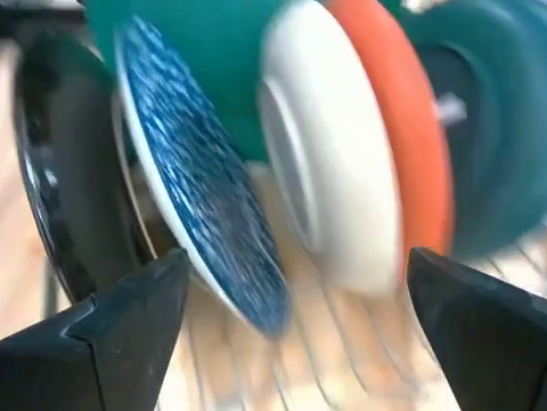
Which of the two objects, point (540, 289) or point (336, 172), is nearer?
point (336, 172)

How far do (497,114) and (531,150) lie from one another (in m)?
0.027

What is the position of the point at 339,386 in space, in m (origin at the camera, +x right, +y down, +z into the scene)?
(0.047, 0.130, 0.266)

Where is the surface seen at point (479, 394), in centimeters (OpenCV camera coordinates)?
(4.3, 3.9, 7.7)

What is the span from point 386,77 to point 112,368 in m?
0.157

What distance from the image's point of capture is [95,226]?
0.553 ft

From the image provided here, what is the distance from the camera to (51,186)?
15.4 centimetres

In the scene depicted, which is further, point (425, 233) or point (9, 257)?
point (9, 257)

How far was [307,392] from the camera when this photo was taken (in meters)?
0.265

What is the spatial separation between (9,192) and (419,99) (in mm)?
417

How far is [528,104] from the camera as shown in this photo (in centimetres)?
19.9

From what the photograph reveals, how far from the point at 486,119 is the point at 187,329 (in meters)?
0.258

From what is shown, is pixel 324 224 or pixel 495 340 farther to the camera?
pixel 324 224

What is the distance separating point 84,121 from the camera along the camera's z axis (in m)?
0.182

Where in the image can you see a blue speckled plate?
(202, 206)

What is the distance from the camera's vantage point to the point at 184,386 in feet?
0.902

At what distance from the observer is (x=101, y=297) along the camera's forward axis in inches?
2.93

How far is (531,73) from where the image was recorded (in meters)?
0.199
